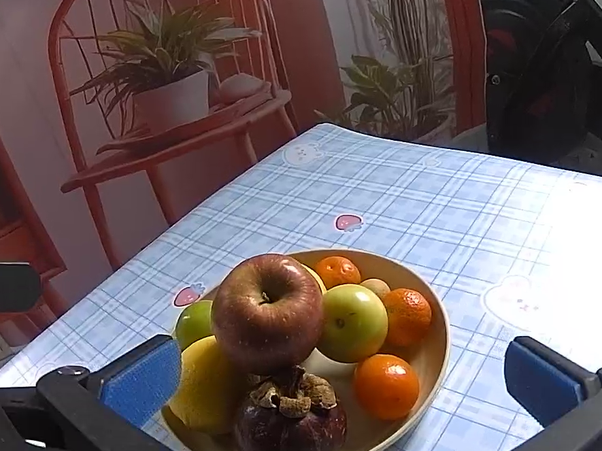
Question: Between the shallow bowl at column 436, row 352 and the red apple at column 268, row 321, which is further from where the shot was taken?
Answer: The shallow bowl

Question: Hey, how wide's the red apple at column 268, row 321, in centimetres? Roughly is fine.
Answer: 6 centimetres

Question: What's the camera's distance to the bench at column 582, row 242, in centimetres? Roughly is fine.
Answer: 38 centimetres

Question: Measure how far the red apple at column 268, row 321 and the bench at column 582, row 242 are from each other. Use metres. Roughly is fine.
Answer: 0.27 metres

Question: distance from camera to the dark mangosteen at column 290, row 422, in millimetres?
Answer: 235 millimetres

